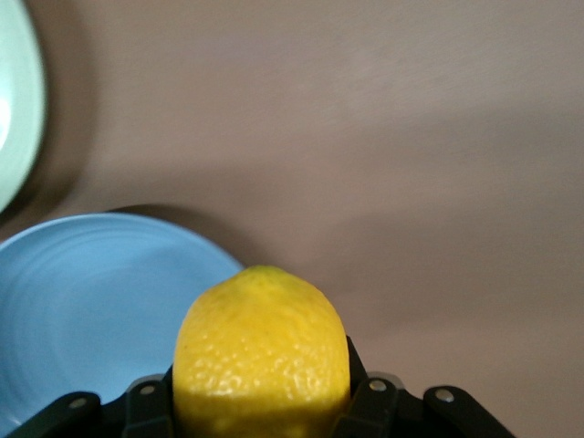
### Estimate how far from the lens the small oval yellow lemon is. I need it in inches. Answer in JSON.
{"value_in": 4.0}

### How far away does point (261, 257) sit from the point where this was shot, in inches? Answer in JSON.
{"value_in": 8.9}

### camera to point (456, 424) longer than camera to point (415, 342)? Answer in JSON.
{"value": false}

